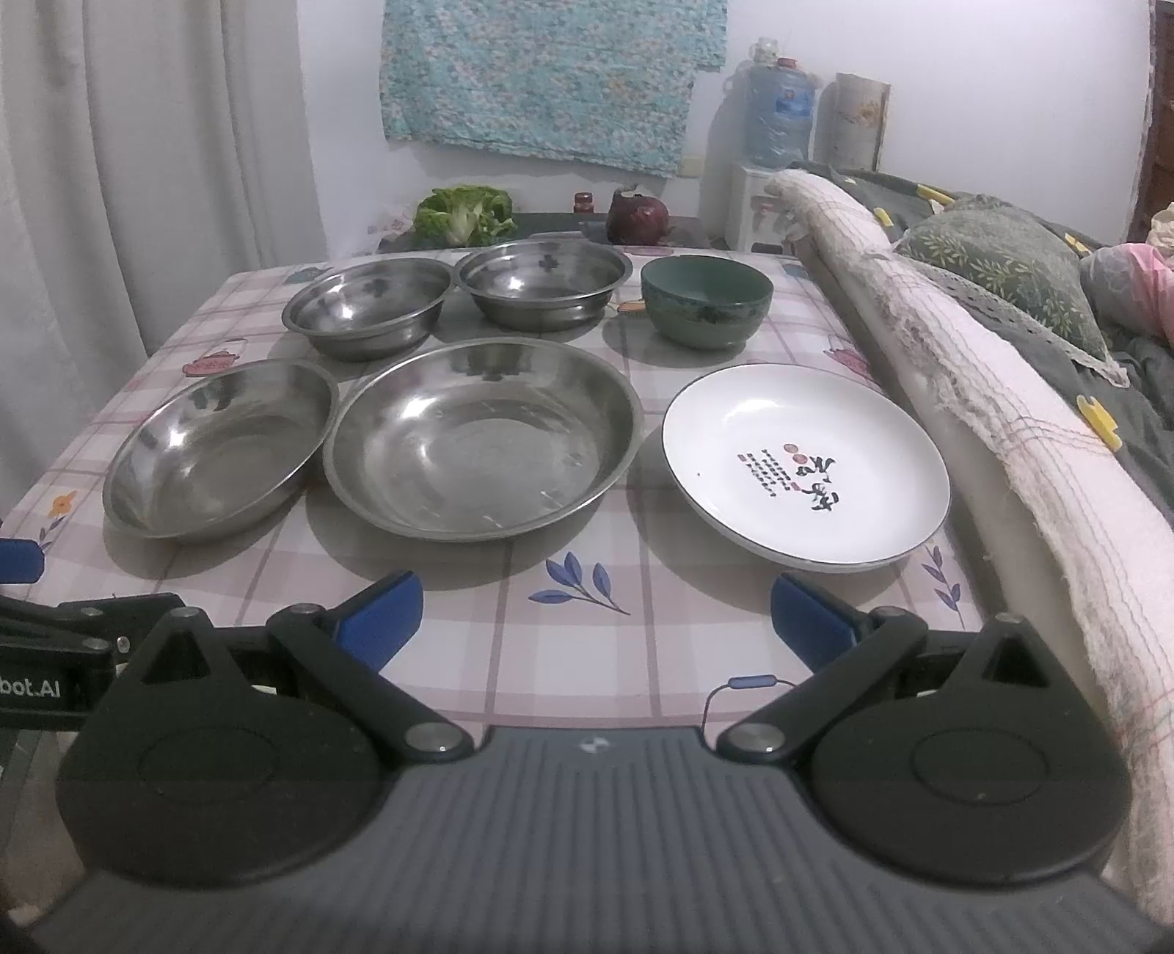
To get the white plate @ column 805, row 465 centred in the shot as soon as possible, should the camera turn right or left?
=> Right.
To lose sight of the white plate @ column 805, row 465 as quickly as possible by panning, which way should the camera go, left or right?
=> Left.
